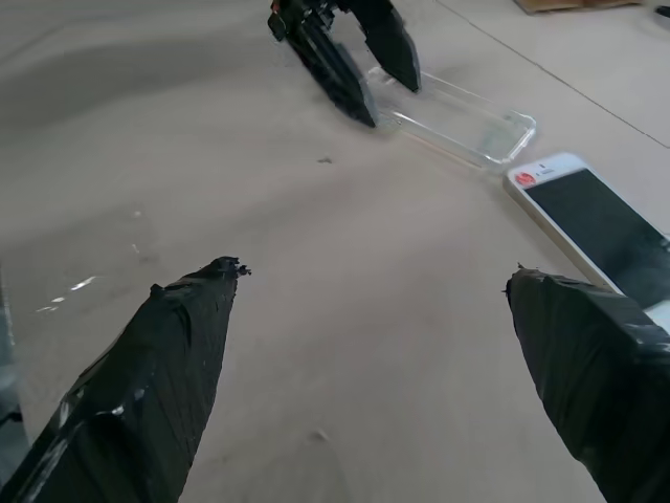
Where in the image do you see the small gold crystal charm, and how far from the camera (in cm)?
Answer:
not found
What's the distance from my viewpoint to the spot at 226,246 in cm? Number only.
Answer:
20.9
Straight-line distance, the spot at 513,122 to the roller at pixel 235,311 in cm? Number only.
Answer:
no roller visible
Which is closer to the camera if you compare the white smartphone and the spot at 385,21?
Answer:
white smartphone
the depth at the spot at 173,377 in cm? Number only.
Answer:
6.7
